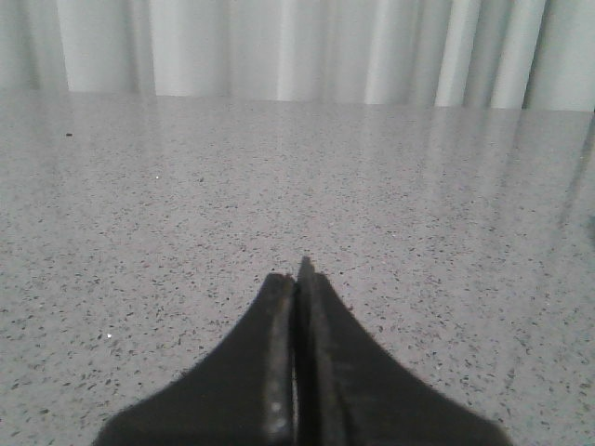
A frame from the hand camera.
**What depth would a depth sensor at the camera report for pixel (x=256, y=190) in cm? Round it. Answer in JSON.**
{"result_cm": 38}

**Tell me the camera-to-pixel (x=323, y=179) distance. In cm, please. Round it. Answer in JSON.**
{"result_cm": 41}

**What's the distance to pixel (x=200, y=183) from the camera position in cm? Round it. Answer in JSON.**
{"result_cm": 39}

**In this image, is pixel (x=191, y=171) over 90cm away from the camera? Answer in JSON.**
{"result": false}

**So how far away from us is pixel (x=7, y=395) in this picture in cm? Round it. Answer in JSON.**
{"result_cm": 18}

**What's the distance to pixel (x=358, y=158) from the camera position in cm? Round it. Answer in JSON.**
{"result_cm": 46}

